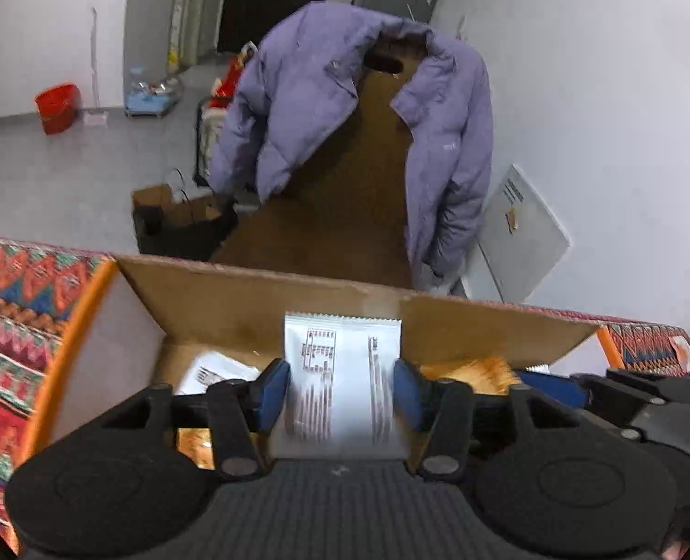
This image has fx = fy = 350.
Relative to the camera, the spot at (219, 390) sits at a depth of 3.7 in.
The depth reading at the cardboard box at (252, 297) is 6.9 in.
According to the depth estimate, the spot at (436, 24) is 71.0 in from the camera.
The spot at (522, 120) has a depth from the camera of 40.4 in.
